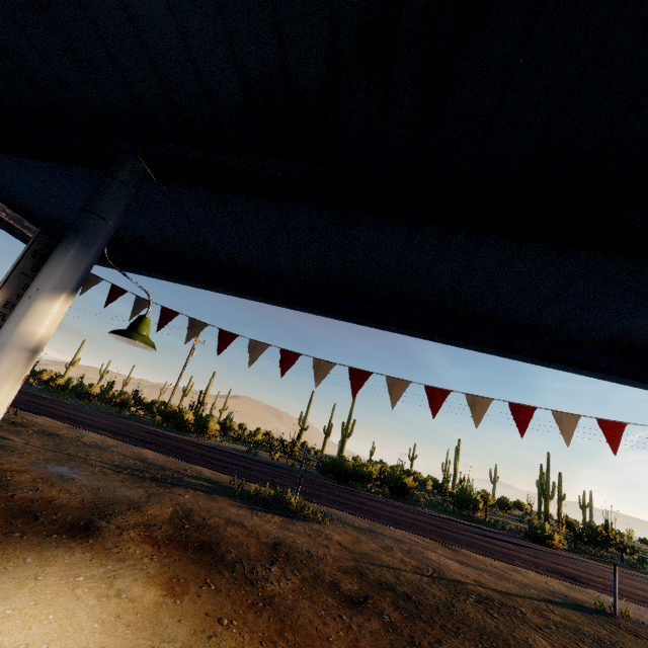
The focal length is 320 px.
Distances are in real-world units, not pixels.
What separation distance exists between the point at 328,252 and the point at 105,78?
243cm

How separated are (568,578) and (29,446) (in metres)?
16.4

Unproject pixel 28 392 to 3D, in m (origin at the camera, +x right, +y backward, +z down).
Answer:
(-20.64, -22.66, 4.78)

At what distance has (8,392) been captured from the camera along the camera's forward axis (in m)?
2.28

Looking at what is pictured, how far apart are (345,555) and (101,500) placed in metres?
5.06

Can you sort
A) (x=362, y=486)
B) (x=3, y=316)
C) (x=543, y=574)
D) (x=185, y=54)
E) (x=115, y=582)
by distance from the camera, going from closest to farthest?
(x=185, y=54)
(x=3, y=316)
(x=115, y=582)
(x=543, y=574)
(x=362, y=486)

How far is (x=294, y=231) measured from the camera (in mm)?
3639

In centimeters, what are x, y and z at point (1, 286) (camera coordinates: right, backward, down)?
(-233, -234, -27)

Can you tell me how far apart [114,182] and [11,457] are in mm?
8064

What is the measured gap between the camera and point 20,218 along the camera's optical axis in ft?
17.7

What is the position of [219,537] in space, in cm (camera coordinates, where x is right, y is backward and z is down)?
(-195, -604, 398)

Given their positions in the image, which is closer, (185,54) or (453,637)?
(185,54)

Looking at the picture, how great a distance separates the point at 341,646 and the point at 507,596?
5.50 metres

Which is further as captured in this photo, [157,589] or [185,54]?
[157,589]

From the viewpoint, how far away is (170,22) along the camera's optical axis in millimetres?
1988

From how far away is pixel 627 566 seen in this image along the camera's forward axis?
62.2 ft

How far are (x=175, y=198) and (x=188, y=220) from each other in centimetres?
35

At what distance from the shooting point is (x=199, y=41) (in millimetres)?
2039

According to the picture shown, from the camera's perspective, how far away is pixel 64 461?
8.09 meters

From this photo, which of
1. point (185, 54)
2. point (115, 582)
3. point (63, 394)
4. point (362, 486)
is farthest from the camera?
point (63, 394)

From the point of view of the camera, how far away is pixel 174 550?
199 inches

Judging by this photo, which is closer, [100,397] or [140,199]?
[140,199]

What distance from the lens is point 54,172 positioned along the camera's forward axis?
12.8 feet
